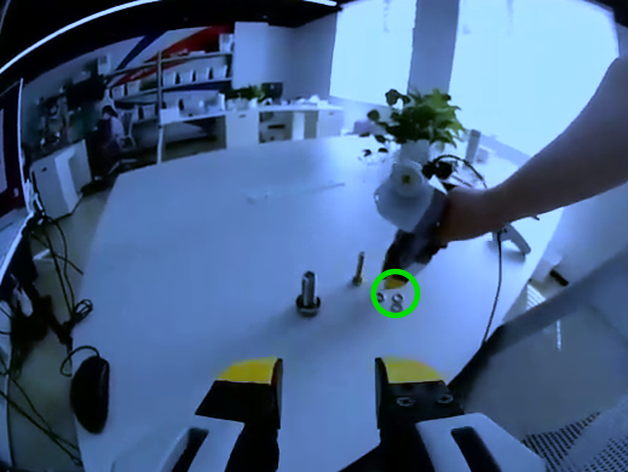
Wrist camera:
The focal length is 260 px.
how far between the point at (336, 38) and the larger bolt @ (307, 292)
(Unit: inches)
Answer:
186.9 inches
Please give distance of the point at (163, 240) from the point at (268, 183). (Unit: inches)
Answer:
14.0 inches
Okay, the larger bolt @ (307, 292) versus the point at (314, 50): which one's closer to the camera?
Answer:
the larger bolt @ (307, 292)
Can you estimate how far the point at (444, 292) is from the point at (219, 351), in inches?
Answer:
14.3 inches
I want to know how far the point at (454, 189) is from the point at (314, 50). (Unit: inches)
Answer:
203.9 inches
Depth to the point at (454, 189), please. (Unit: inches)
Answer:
10.7 inches
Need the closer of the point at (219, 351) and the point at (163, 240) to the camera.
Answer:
the point at (219, 351)
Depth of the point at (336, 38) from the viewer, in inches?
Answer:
137.3 inches
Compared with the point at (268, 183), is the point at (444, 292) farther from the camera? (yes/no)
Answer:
no
